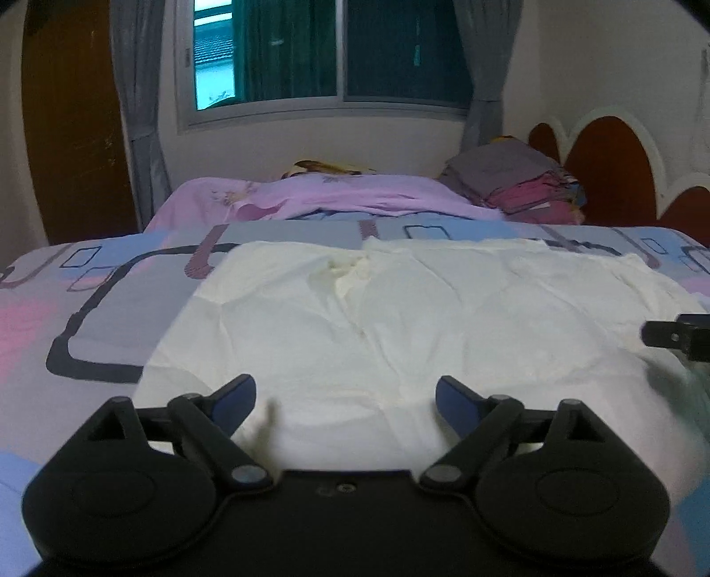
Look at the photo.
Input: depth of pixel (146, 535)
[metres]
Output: 0.037 metres.
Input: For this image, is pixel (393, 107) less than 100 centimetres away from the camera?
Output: No
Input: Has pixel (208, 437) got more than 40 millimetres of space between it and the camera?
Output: Yes
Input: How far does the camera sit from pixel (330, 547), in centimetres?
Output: Somewhere near 4.2 centimetres.
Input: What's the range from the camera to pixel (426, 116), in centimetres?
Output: Maybe 159.5 centimetres.
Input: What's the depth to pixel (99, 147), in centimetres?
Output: Approximately 130.6 centimetres.
